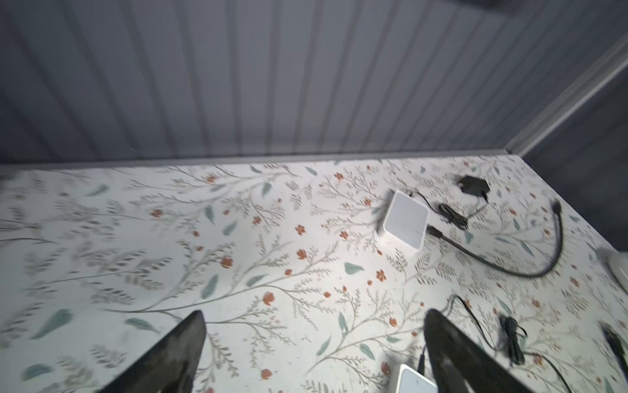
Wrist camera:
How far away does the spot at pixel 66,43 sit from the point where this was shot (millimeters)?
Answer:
260
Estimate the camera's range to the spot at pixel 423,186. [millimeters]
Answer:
487
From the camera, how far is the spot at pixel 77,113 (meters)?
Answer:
0.317
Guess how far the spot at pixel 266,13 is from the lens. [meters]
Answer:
0.288
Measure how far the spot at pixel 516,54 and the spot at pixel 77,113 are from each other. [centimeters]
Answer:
77.1
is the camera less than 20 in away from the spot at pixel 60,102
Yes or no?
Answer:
yes
